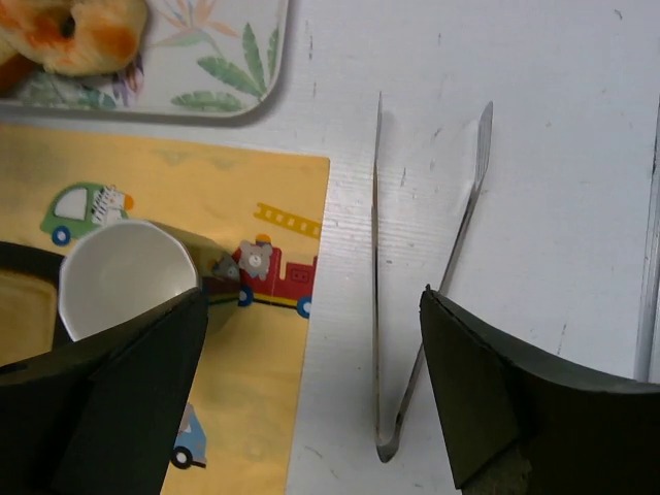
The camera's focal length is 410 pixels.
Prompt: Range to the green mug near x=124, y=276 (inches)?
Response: Maybe 8.9 inches.

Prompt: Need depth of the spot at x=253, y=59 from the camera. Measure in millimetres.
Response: Maybe 337 millimetres.

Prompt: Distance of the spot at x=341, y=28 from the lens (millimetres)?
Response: 336 millimetres or so.

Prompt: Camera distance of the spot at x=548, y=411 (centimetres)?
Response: Roughly 6.5 centimetres from the viewpoint.

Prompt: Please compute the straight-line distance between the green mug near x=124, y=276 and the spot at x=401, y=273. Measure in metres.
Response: The distance is about 0.196 metres.

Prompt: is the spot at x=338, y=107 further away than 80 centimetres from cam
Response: No

